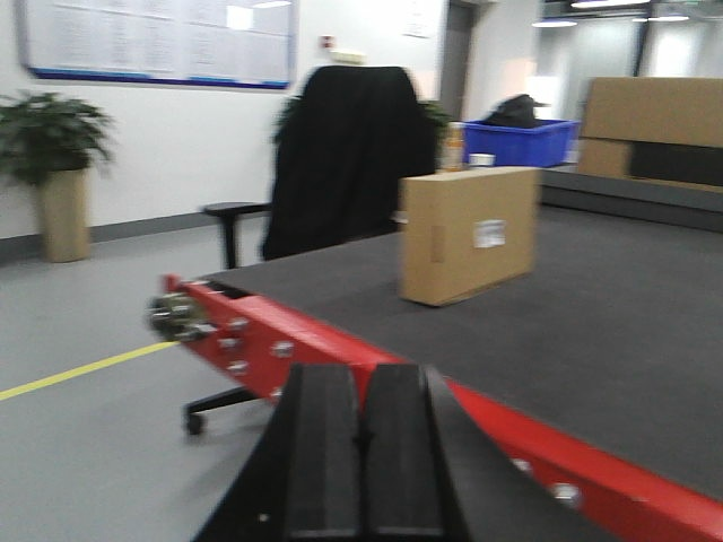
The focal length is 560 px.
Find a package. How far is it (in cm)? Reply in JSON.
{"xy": [470, 235], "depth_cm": 68.1}
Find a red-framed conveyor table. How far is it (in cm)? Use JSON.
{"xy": [339, 344], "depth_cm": 55.1}
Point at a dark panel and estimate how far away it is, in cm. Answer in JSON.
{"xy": [691, 165], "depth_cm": 136.1}
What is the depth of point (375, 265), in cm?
82.4
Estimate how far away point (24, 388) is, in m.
2.05
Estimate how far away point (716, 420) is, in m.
0.46
